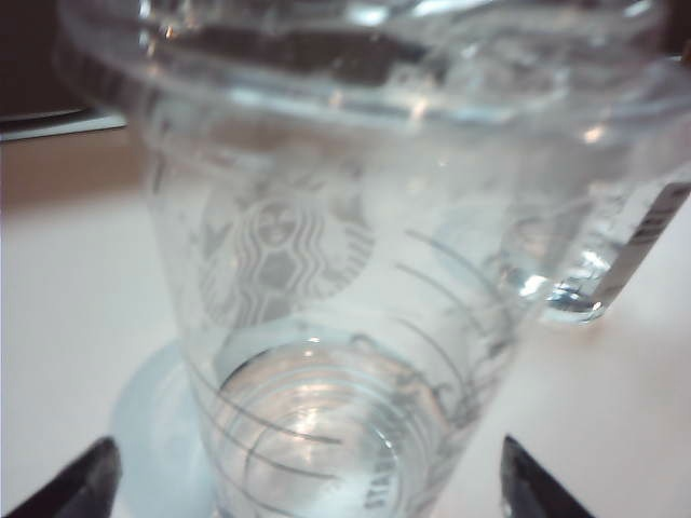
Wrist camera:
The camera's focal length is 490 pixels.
Q1. What's the distance to pixel 116,208 from the camera position? [centimetres]
A1. Maybe 29.3cm.

Q2. Give me the range from the camera to pixel 461,367. [centimetres]
A2. Roughly 22.2cm.

Q3. Checking: how far is pixel 213,291 from my camera right now? [centimetres]
A3. It's roughly 24.3cm from the lens.

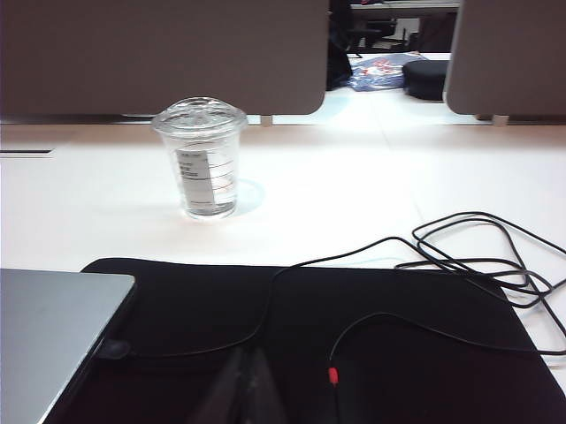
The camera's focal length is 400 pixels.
Q4. What's the distance to pixel 177,373 from the camera position? [centimetres]
A4. Maybe 26.4cm.

Q5. Give me the range from the camera to pixel 493,138. [centimetres]
A5. Roughly 64.7cm.

Q6. Checking: how far is pixel 439,34 from my camera right now? [centimetres]
A6. It's roughly 226.8cm from the lens.

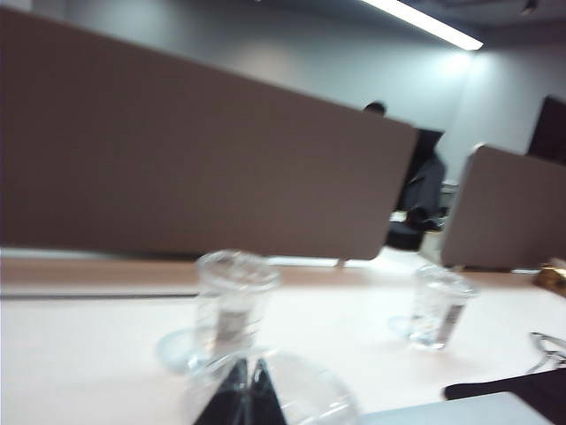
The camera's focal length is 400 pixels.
Q7. What's the distance to pixel 182,411 from the camera position? [centimetres]
A7. Maybe 39.3cm.

Q8. Give me the range from the camera to pixel 259,405. [centimetres]
A8. Roughly 8.1cm.

Q9. Checking: how far is pixel 178,395 from my camera right now? [centimetres]
A9. It's roughly 41.3cm from the lens.

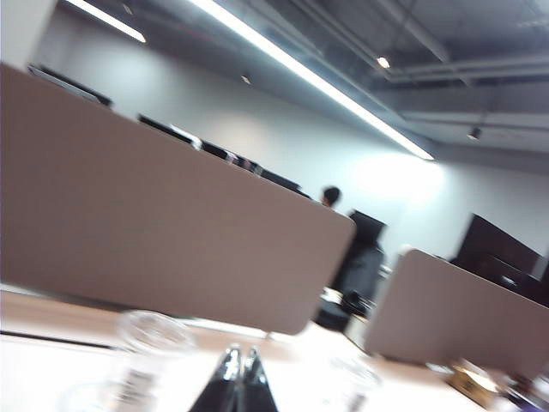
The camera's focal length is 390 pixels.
Q10. What's the distance to pixel 395,240 from the camera position? [centimetres]
A10. Maybe 501.5cm.

Q11. Give me the range from the camera to pixel 111,136. [centimetres]
A11. Roughly 63.6cm.

Q12. Checking: how far is pixel 306,157 from my camera right now? [centimetres]
A12. It's roughly 488.2cm from the lens.

